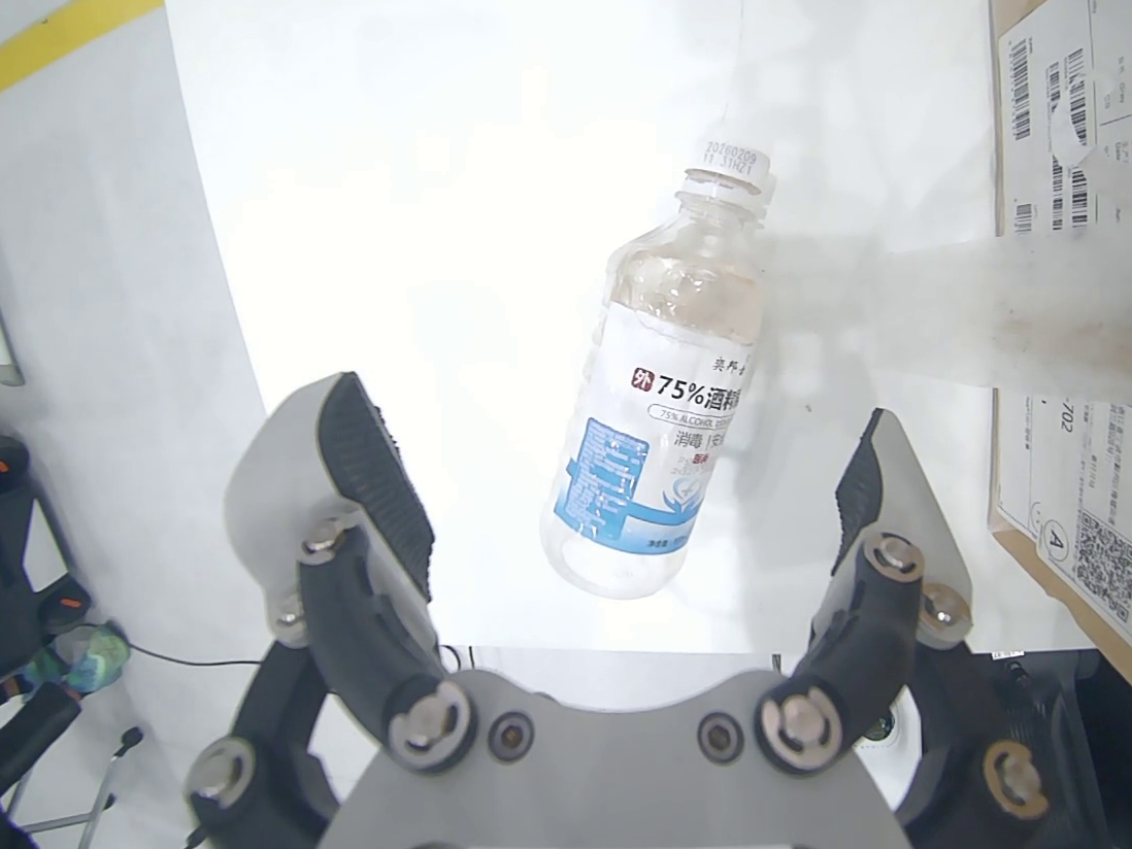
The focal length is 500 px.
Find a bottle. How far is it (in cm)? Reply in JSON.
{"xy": [678, 327], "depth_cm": 16.6}
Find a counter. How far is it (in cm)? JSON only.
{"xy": [442, 98], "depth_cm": 21.8}
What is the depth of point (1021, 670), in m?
0.61
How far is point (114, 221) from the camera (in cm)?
97.9
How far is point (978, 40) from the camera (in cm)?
18.0
